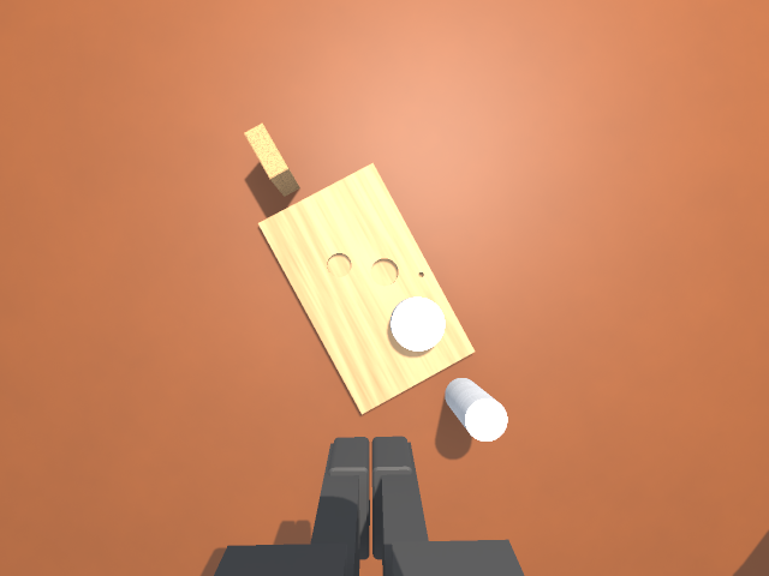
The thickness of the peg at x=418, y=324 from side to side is 4.3cm.
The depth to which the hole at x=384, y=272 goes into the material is 0.6cm.
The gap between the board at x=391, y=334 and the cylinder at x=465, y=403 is 1.4cm.
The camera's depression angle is 87°.
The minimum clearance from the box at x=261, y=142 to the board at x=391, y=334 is 1.1cm.
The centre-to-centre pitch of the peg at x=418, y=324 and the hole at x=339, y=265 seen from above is 8.0cm.
